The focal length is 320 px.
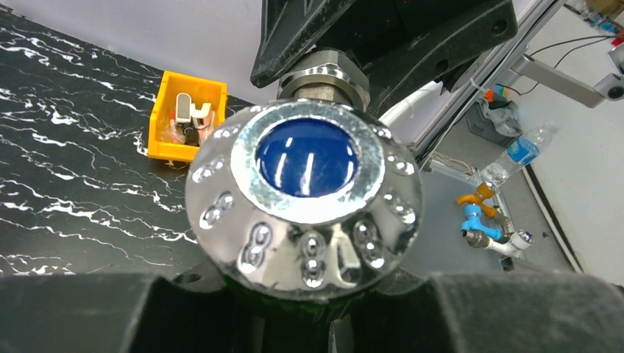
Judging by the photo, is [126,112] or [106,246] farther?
[126,112]

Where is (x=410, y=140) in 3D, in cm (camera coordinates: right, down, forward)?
(27.1, -10.0, 82.1)

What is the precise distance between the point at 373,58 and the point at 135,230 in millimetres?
439

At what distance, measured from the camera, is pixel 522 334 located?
3.0cm

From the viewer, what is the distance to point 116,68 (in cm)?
68.0

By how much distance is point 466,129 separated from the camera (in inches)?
107.54

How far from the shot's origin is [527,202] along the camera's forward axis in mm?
2369

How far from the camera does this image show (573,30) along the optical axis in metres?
2.66

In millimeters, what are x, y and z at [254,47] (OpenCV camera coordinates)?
(-115, -292, 699)

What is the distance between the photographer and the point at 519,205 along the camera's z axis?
2.31 metres

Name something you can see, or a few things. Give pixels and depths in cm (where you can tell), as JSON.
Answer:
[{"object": "water bottle", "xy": [519, 153]}, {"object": "small yellow box", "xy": [186, 118], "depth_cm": 61.5}, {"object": "grey floor", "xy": [457, 243], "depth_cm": 69.6}, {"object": "grey metal bar", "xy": [566, 77], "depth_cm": 62.4}]

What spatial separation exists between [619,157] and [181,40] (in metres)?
2.63

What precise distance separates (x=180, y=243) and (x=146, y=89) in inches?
14.73

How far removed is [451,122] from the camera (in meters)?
0.72

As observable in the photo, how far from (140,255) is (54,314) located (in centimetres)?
48.6

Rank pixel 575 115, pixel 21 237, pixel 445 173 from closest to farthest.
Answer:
pixel 21 237, pixel 445 173, pixel 575 115

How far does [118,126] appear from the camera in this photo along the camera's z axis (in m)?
0.59

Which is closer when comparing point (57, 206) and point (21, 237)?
point (21, 237)
